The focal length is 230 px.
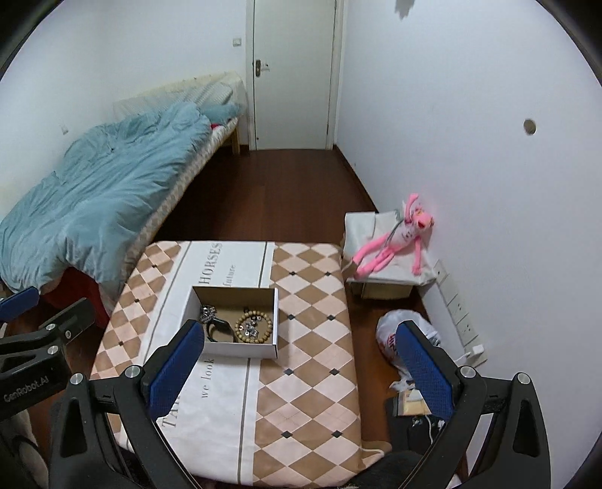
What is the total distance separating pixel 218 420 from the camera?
0.31m

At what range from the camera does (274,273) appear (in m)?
0.56

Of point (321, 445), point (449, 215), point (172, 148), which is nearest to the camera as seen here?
point (321, 445)

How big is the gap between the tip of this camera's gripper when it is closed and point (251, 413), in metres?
0.32

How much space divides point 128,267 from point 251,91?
215.4 cm

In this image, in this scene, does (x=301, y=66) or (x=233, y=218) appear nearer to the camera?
(x=233, y=218)

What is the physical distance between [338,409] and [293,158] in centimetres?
225.5

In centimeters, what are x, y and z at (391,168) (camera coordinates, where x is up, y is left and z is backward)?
(48.9, -51.5, -117.0)

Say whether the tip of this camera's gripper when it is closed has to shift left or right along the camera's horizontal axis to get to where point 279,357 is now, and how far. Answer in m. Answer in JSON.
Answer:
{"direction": "left", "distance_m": 0.039}

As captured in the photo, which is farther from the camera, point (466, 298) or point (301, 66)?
point (301, 66)

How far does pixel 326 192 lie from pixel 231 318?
1455 mm

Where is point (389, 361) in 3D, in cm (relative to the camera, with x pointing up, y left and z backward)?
(-40.7, -34.7, -78.1)

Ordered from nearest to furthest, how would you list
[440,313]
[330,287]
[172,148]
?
[330,287] → [440,313] → [172,148]

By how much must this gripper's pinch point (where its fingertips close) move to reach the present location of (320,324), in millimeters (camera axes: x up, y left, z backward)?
(-106, -41, -333)

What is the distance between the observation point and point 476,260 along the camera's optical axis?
23.21 inches

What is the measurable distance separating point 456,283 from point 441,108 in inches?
26.60

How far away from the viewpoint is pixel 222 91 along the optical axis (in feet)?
5.68

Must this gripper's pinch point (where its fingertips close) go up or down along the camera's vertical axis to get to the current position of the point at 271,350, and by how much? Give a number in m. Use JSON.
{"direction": "down", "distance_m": 0.127}

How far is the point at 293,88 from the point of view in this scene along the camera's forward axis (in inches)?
75.36

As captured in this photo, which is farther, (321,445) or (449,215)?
(449,215)

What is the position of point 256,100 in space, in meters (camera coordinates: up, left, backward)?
(1.597, 0.442, -1.983)

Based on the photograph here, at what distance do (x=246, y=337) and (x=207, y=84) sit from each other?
2.37 meters

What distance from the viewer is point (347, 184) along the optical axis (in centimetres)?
183.9

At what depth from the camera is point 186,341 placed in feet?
0.29

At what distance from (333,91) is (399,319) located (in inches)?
88.36

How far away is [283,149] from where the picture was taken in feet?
7.86

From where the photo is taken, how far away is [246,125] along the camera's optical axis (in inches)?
85.65
